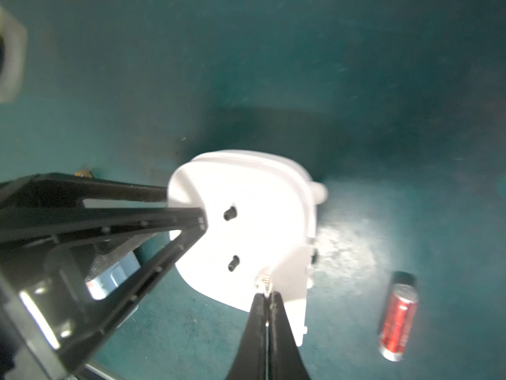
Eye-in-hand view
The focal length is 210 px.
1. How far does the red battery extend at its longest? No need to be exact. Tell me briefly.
It measures roughly 0.05 m.
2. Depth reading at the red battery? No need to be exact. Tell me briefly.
The camera is 0.14 m from the red battery.
